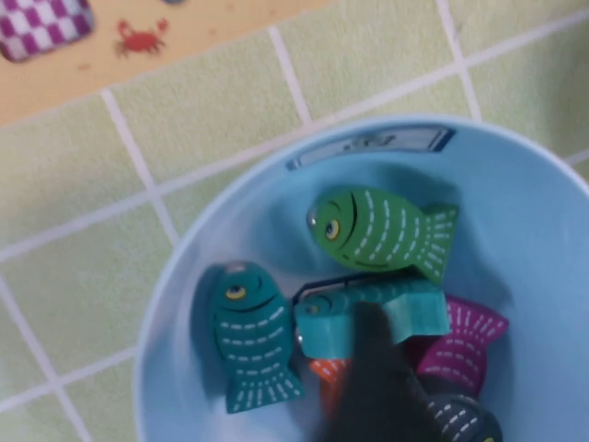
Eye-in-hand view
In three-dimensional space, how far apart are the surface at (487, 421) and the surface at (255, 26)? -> 118 mm.
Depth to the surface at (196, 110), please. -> 146 mm.
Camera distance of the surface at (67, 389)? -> 155 mm.
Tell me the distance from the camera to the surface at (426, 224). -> 146 mm.
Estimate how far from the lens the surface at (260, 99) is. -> 148 mm.
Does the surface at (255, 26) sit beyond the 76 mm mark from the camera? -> Yes.
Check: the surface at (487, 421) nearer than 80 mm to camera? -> No.
